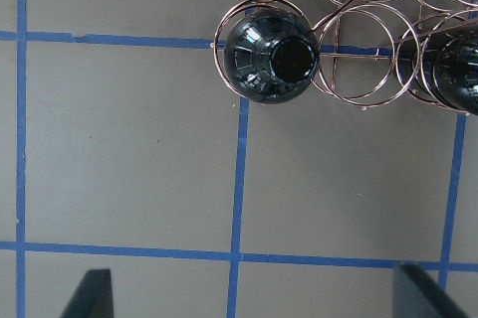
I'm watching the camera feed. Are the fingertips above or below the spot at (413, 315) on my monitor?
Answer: above
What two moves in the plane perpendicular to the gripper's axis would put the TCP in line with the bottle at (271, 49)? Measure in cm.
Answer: right by 1.8 / up by 8.1
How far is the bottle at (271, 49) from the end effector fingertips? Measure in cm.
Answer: 12.6
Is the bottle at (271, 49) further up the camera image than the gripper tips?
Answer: yes
